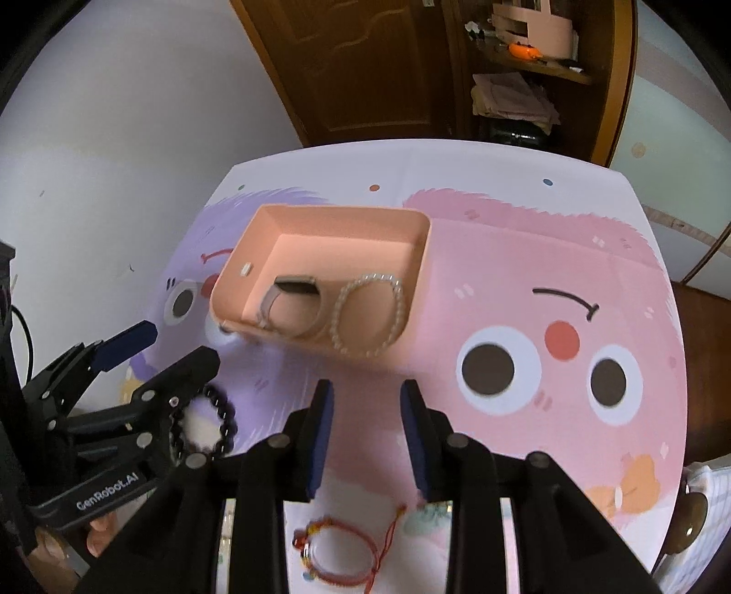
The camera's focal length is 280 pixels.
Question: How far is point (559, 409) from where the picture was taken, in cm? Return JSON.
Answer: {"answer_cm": 16.4}

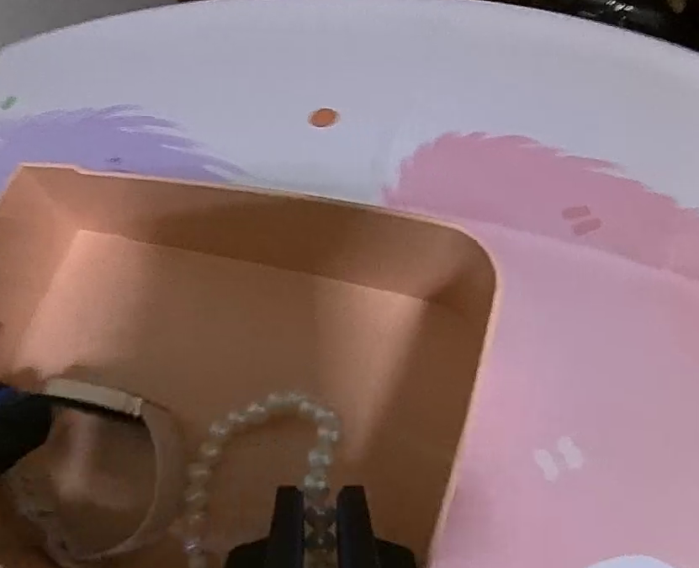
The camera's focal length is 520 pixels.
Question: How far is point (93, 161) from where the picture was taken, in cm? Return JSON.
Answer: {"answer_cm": 23.1}

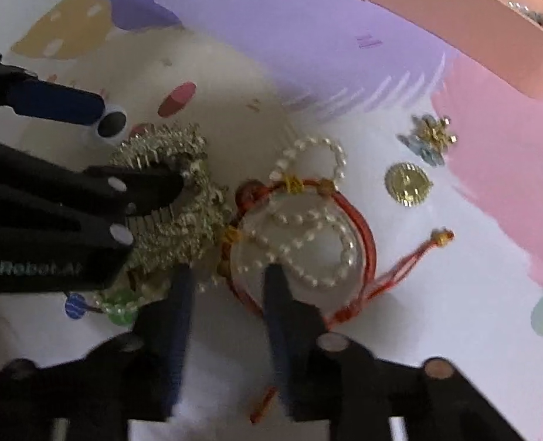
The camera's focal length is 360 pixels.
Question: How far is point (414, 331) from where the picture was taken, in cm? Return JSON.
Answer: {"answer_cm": 13.5}

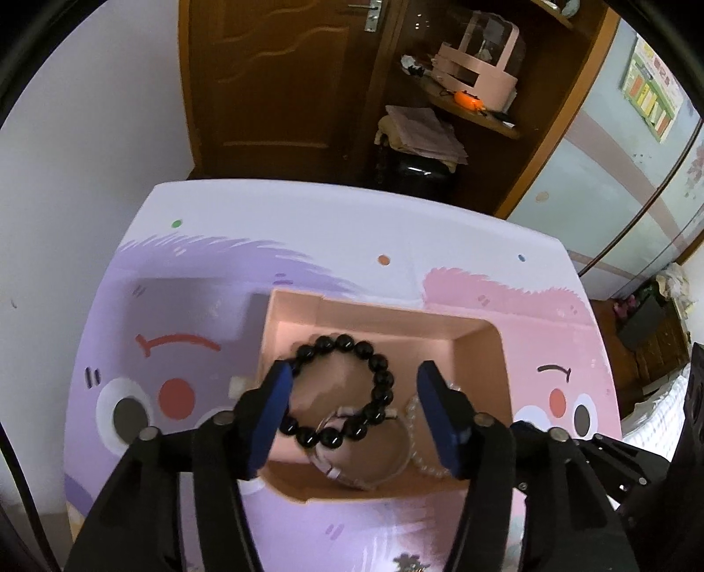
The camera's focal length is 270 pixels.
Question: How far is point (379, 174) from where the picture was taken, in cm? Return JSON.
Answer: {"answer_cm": 108.1}

